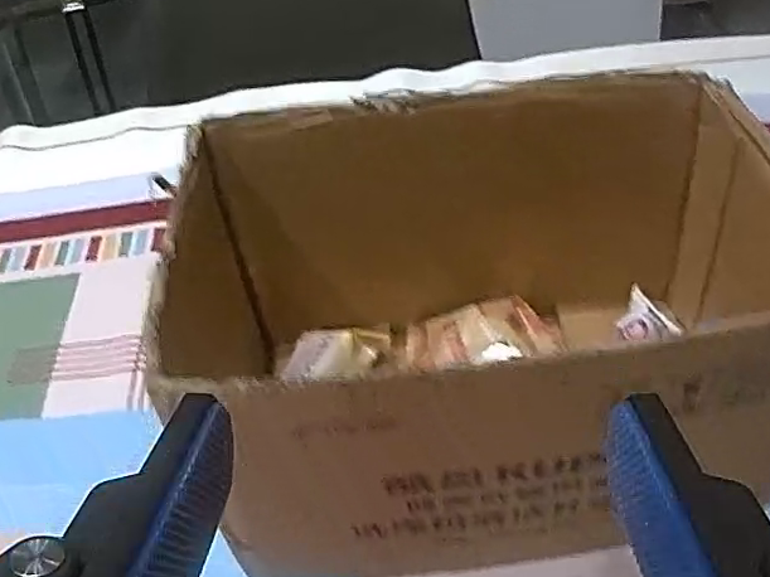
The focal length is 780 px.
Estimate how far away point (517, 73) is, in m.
0.642
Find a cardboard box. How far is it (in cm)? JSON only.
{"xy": [579, 192], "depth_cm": 35.7}
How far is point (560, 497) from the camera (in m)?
0.265
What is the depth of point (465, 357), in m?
0.351
